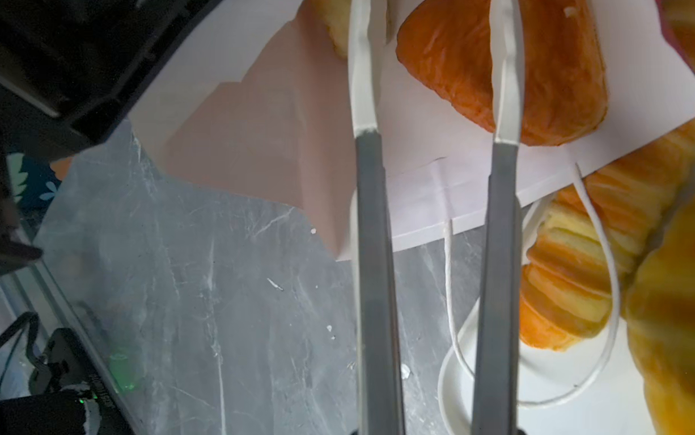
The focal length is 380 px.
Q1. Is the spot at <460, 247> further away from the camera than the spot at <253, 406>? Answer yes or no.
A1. no

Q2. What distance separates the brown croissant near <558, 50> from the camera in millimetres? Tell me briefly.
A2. 142 mm, roughly.

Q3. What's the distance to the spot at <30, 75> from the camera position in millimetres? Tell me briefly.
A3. Close to 115 mm.

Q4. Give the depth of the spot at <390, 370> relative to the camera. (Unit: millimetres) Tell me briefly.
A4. It's about 80 mm away.

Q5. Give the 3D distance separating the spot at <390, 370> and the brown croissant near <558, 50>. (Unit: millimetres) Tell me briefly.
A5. Roughly 136 mm.

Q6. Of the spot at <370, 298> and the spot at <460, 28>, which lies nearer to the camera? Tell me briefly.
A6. It looks like the spot at <370, 298> is nearer.

